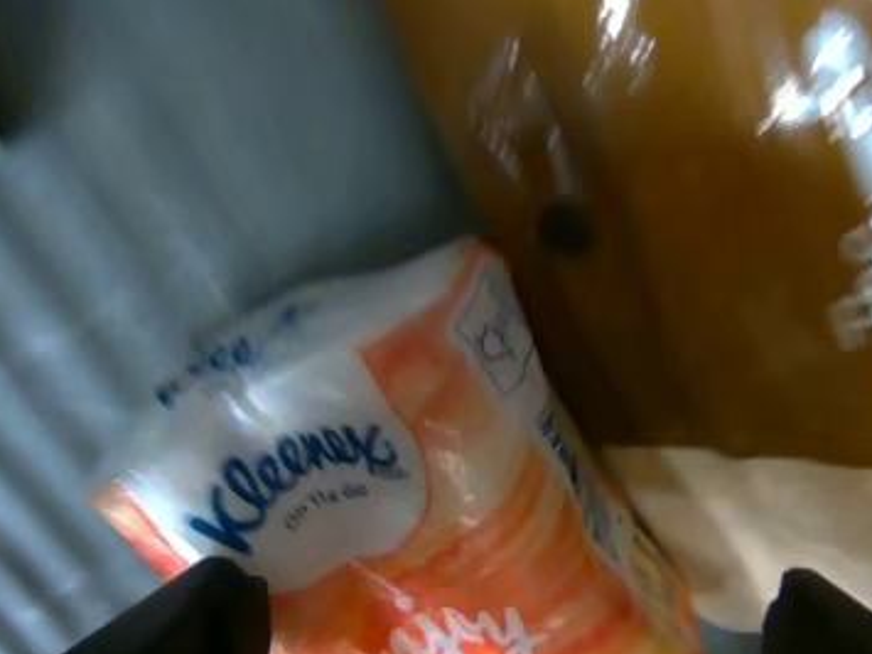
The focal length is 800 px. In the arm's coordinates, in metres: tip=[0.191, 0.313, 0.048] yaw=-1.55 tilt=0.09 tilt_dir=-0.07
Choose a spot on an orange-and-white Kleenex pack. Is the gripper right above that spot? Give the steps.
Orange-and-white Kleenex pack: at (352, 456)
Going straight down, the gripper lands at: (499, 607)
Offset right in the picture ≈ -0.016 m
Offset up in the picture ≈ 0.022 m
Picture right, in the arm's axes = (cos(yaw), sin(yaw)) = (cos(-1.55), sin(-1.55)) = (0.021, -1.000)
Picture up, in the arm's axes = (-sin(yaw), cos(yaw)) = (1.000, 0.021)
Move = offset right × picture right + offset up × picture up = -0.016 × (0.021, -1.000) + 0.022 × (1.000, 0.021) = (0.022, 0.016) m
Target = tip + move = (0.191, 0.313) + (0.022, 0.016) = (0.213, 0.329) m
Length of the move = √(0.022² + 0.016²) = 0.027 m
Lined up (within 0.02 m)? 0.027 ≥ 0.02, so no
